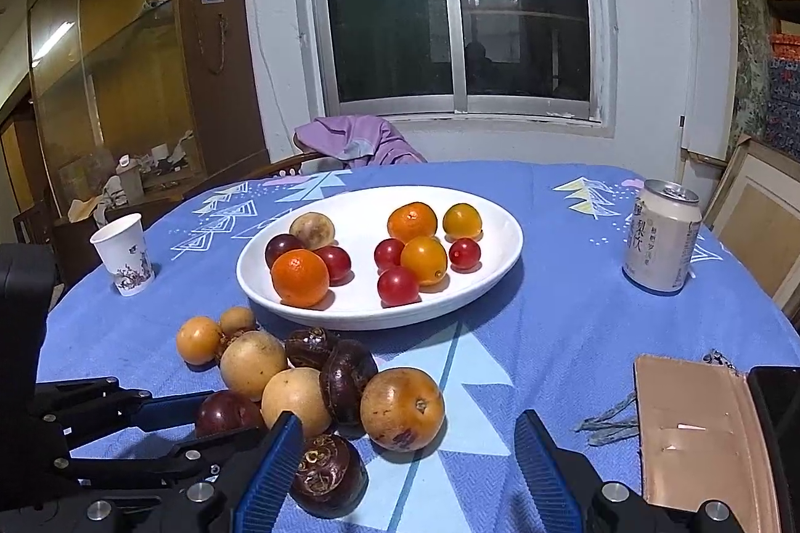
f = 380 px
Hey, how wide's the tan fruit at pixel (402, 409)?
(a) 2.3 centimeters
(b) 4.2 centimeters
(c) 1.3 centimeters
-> b
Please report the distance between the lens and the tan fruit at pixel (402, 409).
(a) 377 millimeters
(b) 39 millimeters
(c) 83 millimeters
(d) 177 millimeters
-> d
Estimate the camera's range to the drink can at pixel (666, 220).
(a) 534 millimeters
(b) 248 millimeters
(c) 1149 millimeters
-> b
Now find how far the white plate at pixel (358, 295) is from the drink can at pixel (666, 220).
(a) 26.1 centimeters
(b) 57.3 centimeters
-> a
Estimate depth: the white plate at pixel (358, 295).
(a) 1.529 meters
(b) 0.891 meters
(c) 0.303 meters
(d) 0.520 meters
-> c
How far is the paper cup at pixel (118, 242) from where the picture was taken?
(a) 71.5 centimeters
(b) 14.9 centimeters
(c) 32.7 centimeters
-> c
